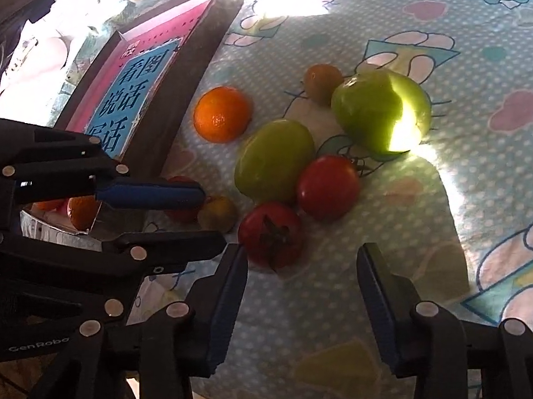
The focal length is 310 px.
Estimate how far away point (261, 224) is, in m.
0.13
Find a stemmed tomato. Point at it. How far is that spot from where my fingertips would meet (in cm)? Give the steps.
Where the fingertips would meet: at (306, 256), depth ~ 12.9 cm
Stemmed tomato: at (269, 233), depth ~ 12.8 cm
Forward = object depth - fingertip depth = 12.8 - 12.9 = -0.1 cm
Right of the fingertips ~ -1.6 cm
Down from the fingertips ~ -1.0 cm
Straight-line distance = sqrt(forward**2 + right**2 + down**2) = sqrt((-0.1)**2 + (-1.6)**2 + (-1.0)**2) = 1.9 cm
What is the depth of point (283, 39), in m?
0.24
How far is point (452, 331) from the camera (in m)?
0.06
